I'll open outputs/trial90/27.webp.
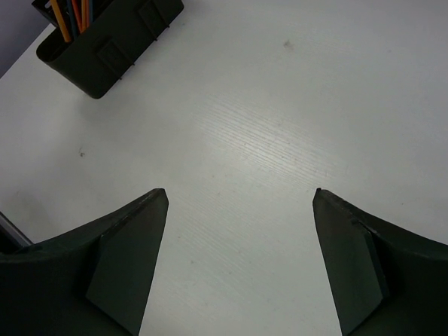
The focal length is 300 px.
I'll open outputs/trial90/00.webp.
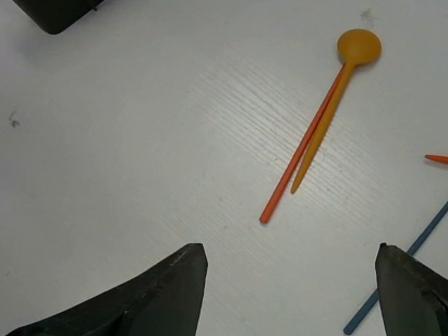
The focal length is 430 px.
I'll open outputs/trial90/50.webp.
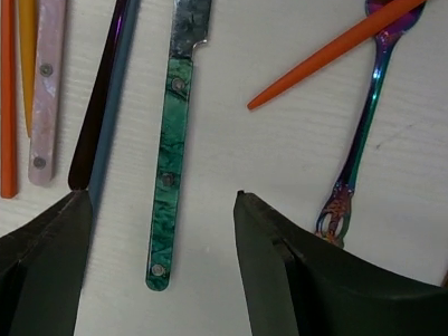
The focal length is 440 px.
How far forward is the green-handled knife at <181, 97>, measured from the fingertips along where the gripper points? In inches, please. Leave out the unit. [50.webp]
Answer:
2.8
